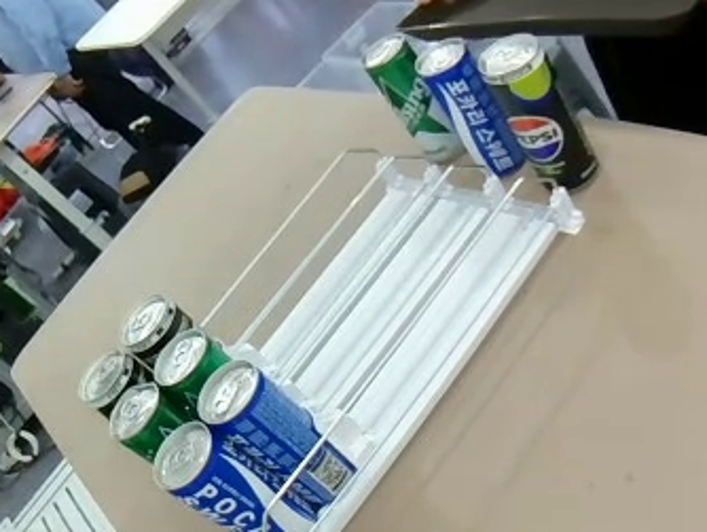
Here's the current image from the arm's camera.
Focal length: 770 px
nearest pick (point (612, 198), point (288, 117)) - Point (612, 198)
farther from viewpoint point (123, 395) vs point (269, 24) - Point (269, 24)
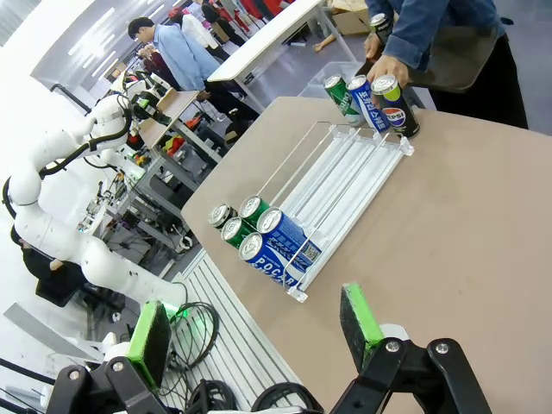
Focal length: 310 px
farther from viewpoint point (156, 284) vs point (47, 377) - Point (156, 284)
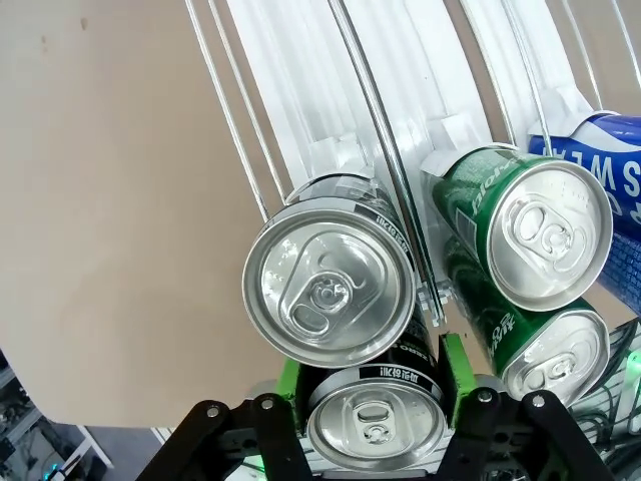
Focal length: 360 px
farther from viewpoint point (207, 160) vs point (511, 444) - Point (207, 160)
